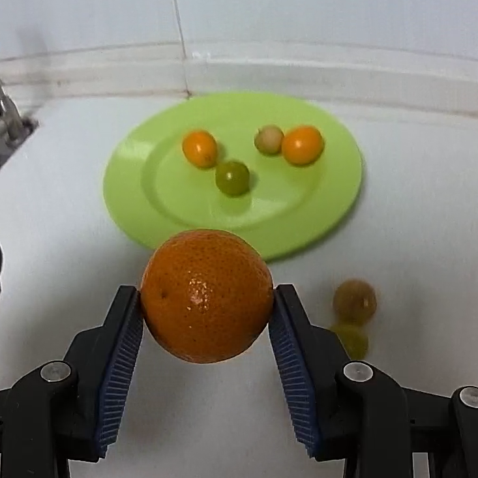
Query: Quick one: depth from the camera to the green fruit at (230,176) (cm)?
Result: about 31.7 cm
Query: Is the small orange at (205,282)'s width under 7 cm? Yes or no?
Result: yes
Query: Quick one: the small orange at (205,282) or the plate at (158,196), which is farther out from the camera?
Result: the plate
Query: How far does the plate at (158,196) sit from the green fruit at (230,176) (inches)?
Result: about 2.6 in
